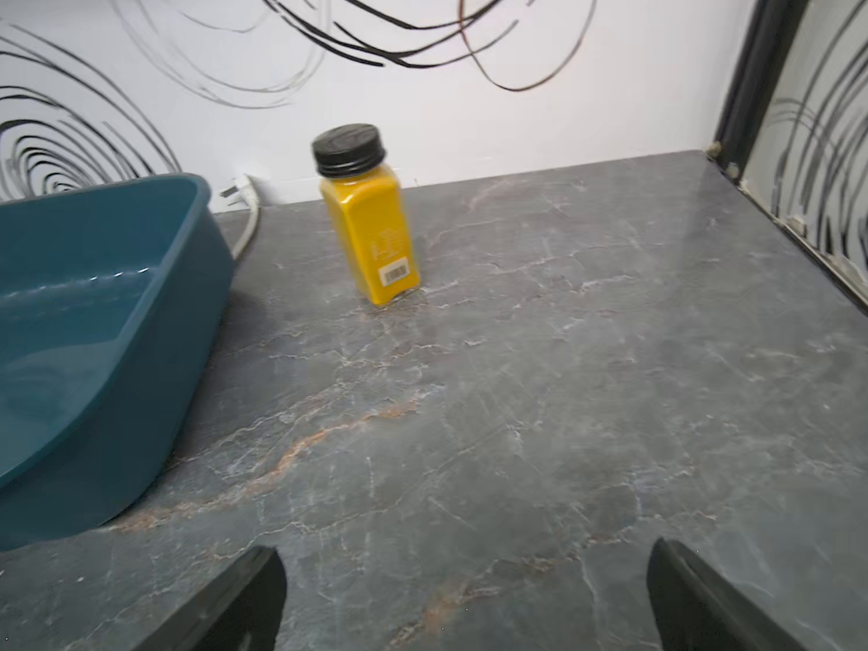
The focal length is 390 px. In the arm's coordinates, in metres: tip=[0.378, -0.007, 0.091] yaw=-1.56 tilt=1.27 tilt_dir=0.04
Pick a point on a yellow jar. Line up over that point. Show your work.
Yellow jar: pixel (361, 182)
Where the gripper would land: (492, 644)
Offset right in the image ≈ -0.063 m
Offset up in the image ≈ 0.198 m
Image right, in the arm's axes = (cos(yaw), sin(yaw)) = (cos(-1.56), sin(-1.56)) = (0.011, -1.000)
Image up, in the arm's axes = (-sin(yaw), cos(yaw)) = (1.000, 0.011)
Move = offset right · image right + offset up · image up = -0.063 · (0.011, -1.000) + 0.198 · (1.000, 0.011) = (0.197, 0.065) m
Target = tip + move = (0.378, -0.007) + (0.197, 0.065) = (0.575, 0.058) m
Length of the move = √(0.197² + 0.065²) = 0.207 m
Lined up before moving (within 0.02 m)? 0.207 ≥ 0.02, so no
